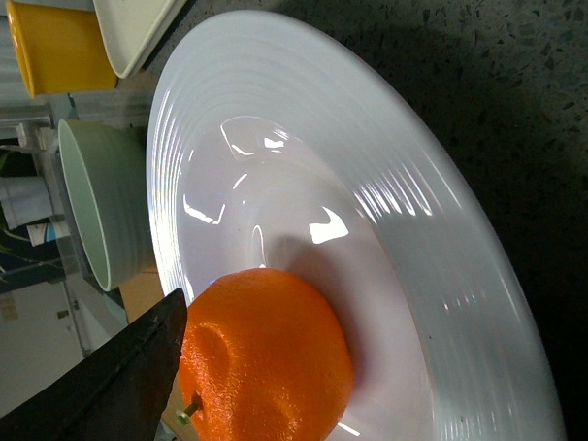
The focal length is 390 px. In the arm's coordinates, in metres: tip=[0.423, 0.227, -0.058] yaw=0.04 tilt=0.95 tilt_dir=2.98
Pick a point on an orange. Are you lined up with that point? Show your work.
Orange: at (267, 373)
Where the gripper would land if it went straight down: (414, 266)
Offset right in the picture: about -0.019 m
Offset up in the picture: about -0.035 m
Picture right, in the arm's axes = (cos(yaw), sin(yaw)) = (cos(0.04), sin(0.04)) = (0.999, 0.040)
Picture up, in the arm's axes = (-sin(yaw), cos(yaw)) = (-0.040, 0.999)
Move = offset right * picture right + offset up * picture up = -0.019 * (0.999, 0.040) + (-0.035) * (-0.040, 0.999) = (-0.018, -0.036) m
New position = tip + move = (0.423, 0.227) + (-0.018, -0.036) = (0.405, 0.191) m
Length of the move = sqrt((-0.018)^2 + (-0.036)^2) = 0.040 m
Lined up (within 0.02 m)? 0.040 >= 0.02, so no
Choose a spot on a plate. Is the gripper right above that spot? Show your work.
Plate: at (290, 161)
Where the gripper would land if it went straight down: (414, 266)
Offset right in the picture: about -0.054 m
Offset up in the picture: about 0.022 m
Picture right, in the arm's axes = (cos(yaw), sin(yaw)) = (cos(0.04), sin(0.04)) = (0.999, 0.040)
Picture up, in the arm's axes = (-sin(yaw), cos(yaw)) = (-0.040, 0.999)
Move = offset right * picture right + offset up * picture up = -0.054 * (0.999, 0.040) + 0.022 * (-0.040, 0.999) = (-0.055, 0.020) m
New position = tip + move = (0.423, 0.227) + (-0.055, 0.020) = (0.368, 0.247) m
Length of the move = sqrt((-0.055)^2 + 0.020^2) = 0.059 m
Lined up (within 0.02 m)? 0.059 >= 0.02, so no
